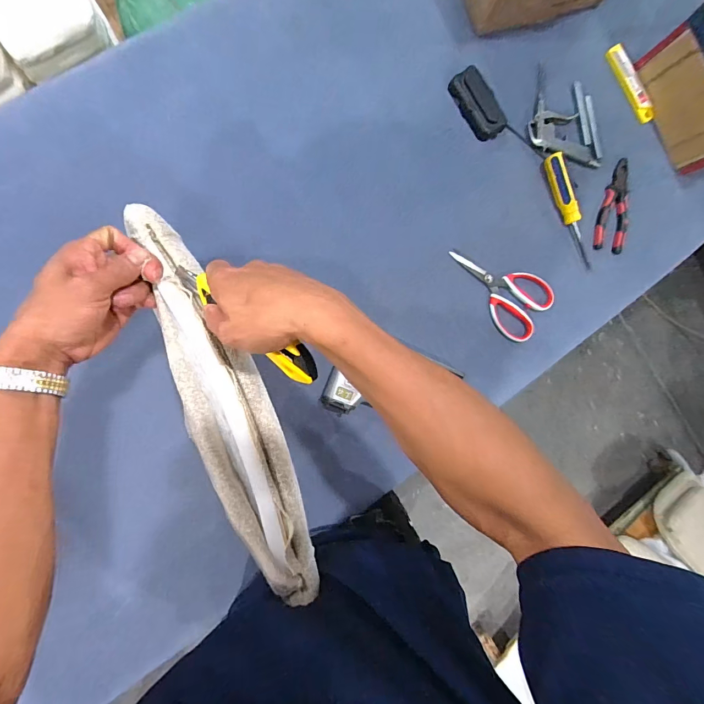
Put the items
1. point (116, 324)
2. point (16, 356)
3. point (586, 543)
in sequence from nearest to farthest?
1. point (586, 543)
2. point (16, 356)
3. point (116, 324)

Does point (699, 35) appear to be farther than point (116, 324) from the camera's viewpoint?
Yes

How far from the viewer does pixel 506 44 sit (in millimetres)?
616

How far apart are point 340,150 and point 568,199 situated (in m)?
0.38

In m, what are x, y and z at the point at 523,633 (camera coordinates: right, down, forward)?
(0.102, 0.167, 0.222)

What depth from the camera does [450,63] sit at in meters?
0.61

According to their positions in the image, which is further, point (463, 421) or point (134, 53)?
point (134, 53)

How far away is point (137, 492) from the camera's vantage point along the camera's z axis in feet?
1.78

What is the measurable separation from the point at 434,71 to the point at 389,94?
0.09m

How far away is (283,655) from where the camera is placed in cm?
27.8

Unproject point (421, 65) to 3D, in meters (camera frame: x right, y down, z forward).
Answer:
(0.111, -0.460, 0.598)

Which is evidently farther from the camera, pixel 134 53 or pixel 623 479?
pixel 623 479

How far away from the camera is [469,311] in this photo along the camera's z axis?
60.2 centimetres

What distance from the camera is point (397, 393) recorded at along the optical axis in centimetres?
25.1

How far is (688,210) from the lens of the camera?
710 millimetres

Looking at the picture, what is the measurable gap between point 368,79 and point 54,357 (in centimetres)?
57.6

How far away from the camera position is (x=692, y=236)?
28.30 inches

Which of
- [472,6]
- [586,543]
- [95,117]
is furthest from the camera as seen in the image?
[472,6]

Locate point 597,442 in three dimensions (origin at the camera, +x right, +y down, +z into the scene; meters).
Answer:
(0.940, 0.347, 1.430)

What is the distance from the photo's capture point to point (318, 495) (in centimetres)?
58.8

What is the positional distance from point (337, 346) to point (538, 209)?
0.54 metres

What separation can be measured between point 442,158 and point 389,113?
0.353ft

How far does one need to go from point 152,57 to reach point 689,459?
6.681 feet
